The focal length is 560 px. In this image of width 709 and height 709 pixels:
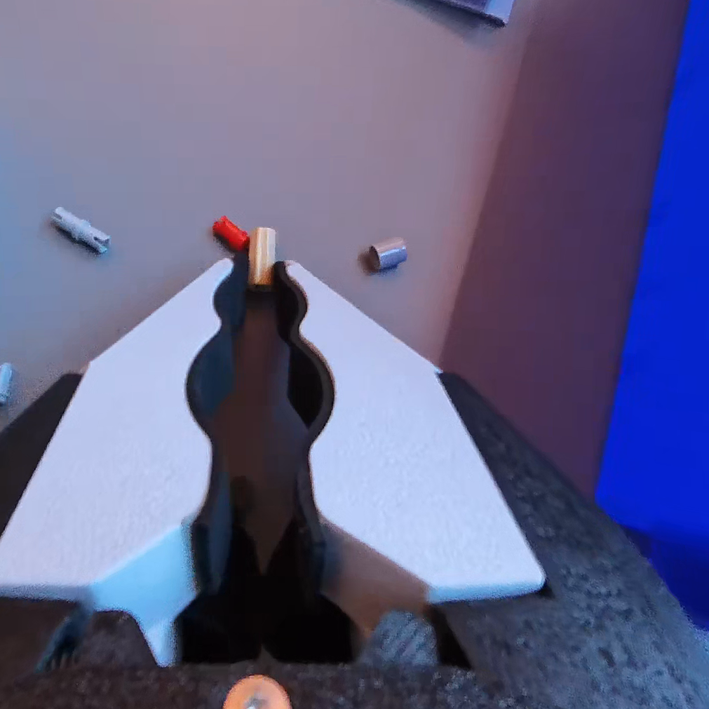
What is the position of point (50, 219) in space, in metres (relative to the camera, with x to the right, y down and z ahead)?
(-0.083, -0.037, 0.140)

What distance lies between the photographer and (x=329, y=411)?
88 millimetres

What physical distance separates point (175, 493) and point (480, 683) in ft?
0.132

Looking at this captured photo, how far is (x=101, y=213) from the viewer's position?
0.144 metres

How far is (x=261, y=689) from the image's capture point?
0.053 m

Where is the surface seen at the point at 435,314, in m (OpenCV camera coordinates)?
(0.020, -0.012, 0.161)

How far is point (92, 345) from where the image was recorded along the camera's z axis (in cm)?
13.8

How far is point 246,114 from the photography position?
0.159 m

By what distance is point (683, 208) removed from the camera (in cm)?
16.3

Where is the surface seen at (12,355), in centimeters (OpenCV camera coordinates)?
(-8.8, 0.0, 13.2)

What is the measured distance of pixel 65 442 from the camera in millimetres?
77

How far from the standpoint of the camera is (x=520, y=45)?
18.4cm

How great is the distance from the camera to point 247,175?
0.510 ft
